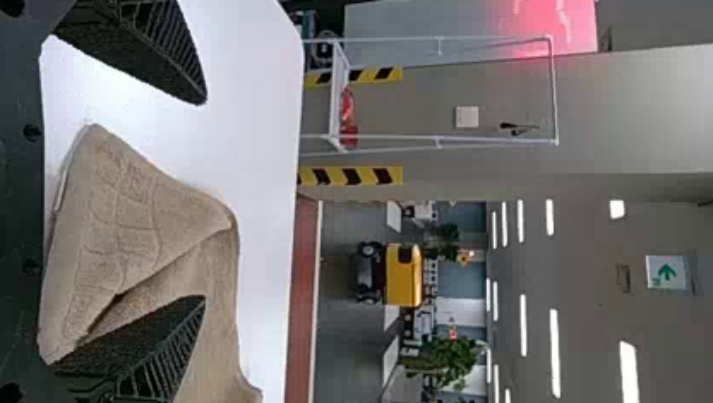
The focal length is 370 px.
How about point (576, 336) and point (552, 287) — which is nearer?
point (576, 336)

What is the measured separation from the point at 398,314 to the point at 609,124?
6947 mm

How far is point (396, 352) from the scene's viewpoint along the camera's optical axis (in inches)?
317.79

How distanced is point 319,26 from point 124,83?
245.0 centimetres

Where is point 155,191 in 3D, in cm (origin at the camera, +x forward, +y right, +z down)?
(30.9, -16.9, -0.9)

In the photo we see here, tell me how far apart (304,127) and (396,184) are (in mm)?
683

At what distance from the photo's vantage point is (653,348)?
9.913 ft

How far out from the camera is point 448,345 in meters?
9.29

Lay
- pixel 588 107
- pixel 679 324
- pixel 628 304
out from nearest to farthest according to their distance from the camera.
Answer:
pixel 588 107, pixel 679 324, pixel 628 304

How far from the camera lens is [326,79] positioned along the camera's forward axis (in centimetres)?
234.9

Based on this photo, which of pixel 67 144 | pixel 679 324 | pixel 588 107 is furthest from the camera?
pixel 679 324

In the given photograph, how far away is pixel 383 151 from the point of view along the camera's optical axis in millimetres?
2098

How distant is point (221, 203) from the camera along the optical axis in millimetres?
389

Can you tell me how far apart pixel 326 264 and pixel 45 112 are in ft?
10.68

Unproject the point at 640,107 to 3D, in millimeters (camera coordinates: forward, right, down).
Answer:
(1896, 1461, -486)

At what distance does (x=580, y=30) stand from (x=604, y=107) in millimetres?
681

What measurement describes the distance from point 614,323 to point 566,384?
80.38 inches

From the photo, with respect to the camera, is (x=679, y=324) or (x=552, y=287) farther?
(x=552, y=287)

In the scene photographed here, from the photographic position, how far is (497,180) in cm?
211.5

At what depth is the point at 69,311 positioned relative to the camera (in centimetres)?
24.2

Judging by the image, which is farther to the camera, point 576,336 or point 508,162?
point 576,336

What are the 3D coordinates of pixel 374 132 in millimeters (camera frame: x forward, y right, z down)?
(2243, 108, -414)

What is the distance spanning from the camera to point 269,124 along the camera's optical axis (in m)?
0.53
